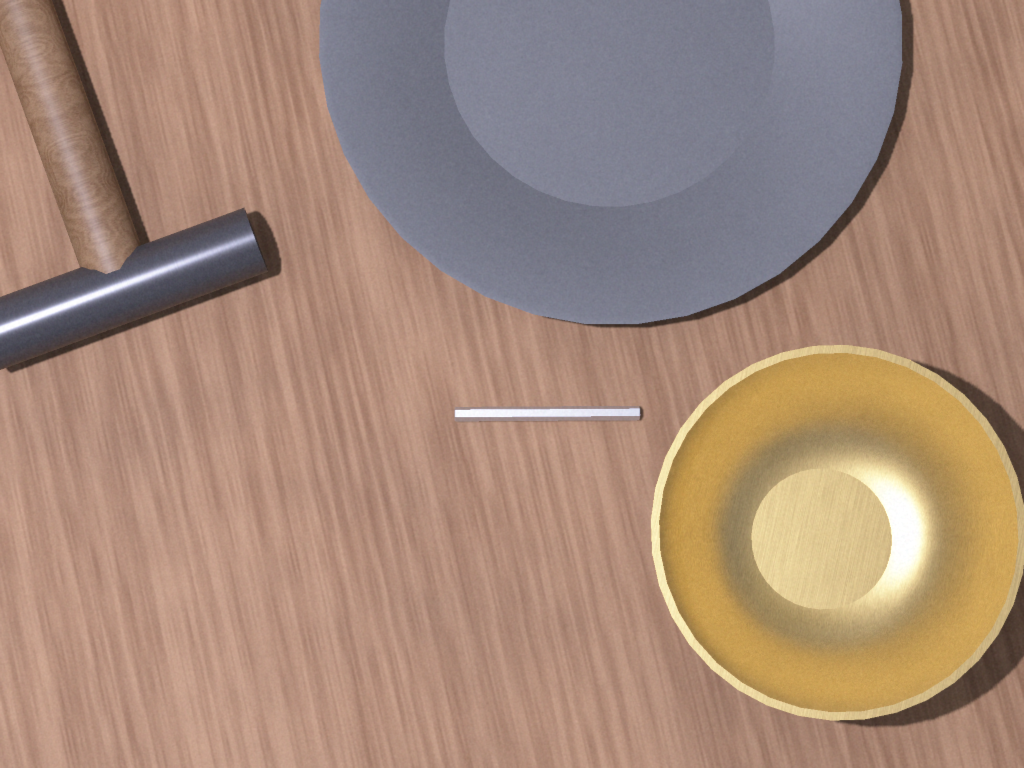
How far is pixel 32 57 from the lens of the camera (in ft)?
3.229

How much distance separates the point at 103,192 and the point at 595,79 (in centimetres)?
19.7

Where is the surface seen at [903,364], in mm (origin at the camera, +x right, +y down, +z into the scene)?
(145, -7, 946)

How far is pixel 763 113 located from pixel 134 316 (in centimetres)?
25.8

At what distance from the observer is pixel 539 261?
3.246ft

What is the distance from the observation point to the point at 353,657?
98.3 centimetres

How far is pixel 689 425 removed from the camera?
3.092ft

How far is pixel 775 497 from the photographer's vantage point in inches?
38.89

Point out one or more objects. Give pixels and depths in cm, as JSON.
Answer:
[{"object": "bowl", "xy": [838, 532], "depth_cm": 98.6}]

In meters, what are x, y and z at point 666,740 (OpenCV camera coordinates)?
(0.059, 0.137, 0.980)

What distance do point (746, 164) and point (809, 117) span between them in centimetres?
3.1

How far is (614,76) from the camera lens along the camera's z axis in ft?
3.304

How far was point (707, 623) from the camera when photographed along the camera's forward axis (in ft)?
3.148

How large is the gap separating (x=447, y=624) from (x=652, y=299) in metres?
0.148

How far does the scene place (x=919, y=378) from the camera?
37.37 inches
